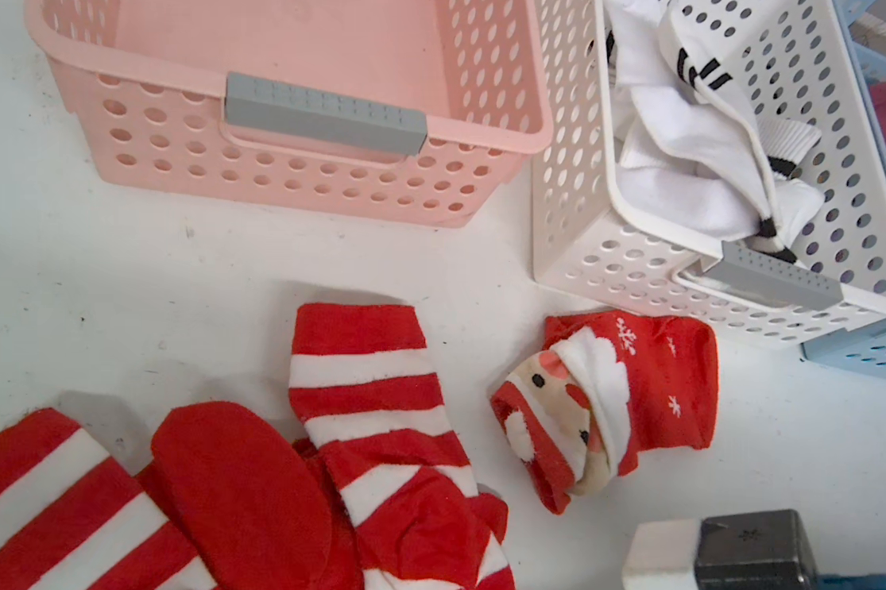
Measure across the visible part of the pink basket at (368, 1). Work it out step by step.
Physical span ≈ 20.7 cm
Edges: (51, 65), (541, 65)
Span in pixels = 541 - 51 = 490 px
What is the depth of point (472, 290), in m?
0.308
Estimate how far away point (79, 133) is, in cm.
26.1
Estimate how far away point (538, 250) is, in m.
0.320
